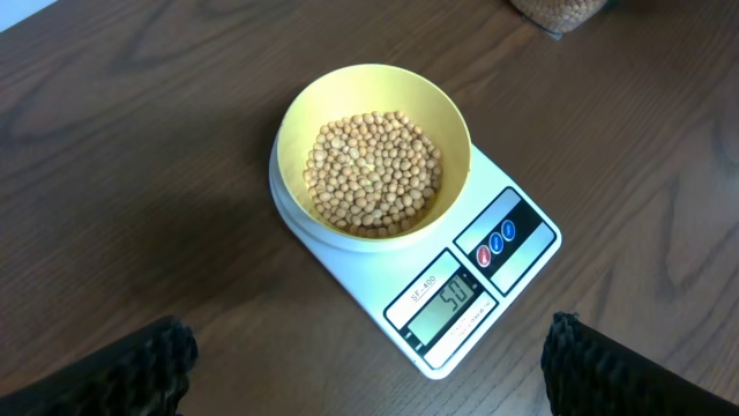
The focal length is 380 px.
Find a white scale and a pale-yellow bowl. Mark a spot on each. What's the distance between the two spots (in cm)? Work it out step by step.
White scale: at (434, 289), depth ≈ 27.0 cm
Pale-yellow bowl: at (363, 88), depth ≈ 26.6 cm
Offset in the image plane ≈ 15.2 cm
Depth offset = 27.0 − 26.6 = 0.4 cm
Distance = √(offset in the image plane² + depth offset²) = √(15.2² + 0.4²) = 15.2 cm
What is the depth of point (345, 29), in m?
0.367
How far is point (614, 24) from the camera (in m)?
0.391
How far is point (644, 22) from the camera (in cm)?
39.5
